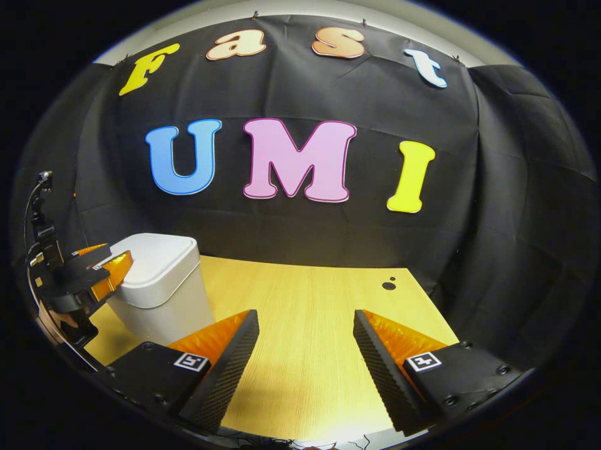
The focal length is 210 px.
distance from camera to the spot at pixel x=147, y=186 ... 61.5cm
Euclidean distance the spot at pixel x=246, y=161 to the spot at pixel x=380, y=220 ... 54.8cm
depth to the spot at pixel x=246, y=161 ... 62.9cm
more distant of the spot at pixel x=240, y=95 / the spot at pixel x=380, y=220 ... the spot at pixel x=380, y=220
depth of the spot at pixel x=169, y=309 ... 25.8cm
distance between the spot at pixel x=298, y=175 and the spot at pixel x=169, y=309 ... 56.5cm
